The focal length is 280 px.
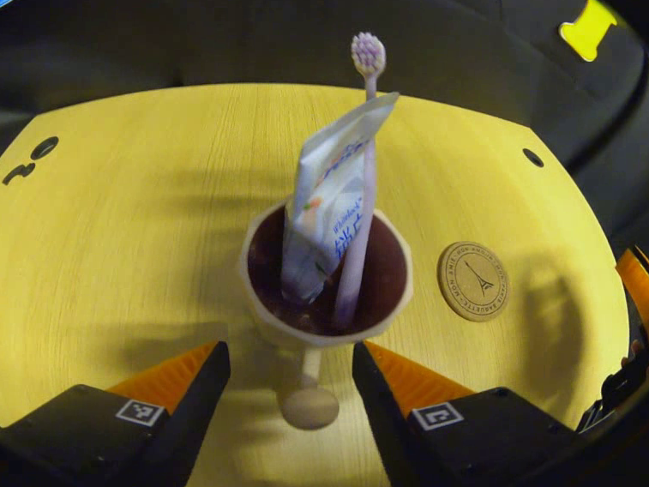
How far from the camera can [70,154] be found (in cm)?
21.7

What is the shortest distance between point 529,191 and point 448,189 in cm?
18.4

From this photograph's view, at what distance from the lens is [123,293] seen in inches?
6.79

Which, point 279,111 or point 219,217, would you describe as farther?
point 279,111

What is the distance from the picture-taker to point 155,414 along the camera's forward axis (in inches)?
2.38

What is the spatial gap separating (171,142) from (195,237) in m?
0.14

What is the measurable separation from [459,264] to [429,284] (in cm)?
4.4

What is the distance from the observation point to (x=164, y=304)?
0.18 metres

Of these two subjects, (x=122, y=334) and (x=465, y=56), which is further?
(x=465, y=56)

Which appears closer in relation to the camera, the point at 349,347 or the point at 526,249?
the point at 349,347

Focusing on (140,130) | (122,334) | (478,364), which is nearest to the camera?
(122,334)

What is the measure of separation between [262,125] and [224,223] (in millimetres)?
156

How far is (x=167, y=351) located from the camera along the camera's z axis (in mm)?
163

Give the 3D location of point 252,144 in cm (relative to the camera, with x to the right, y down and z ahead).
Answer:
(-7.7, -12.2, 27.3)

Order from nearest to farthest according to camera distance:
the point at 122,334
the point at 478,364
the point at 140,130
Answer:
the point at 122,334, the point at 478,364, the point at 140,130

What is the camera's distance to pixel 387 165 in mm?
291

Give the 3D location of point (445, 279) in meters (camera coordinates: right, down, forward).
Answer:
(0.112, 0.039, 0.234)

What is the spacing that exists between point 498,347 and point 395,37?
1.355 feet

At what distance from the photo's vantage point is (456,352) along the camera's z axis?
0.673 feet

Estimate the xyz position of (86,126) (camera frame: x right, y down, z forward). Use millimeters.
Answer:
(-333, -185, 243)

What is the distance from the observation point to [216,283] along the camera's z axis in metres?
0.20

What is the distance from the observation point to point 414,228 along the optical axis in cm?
25.7

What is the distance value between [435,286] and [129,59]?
46.7 centimetres
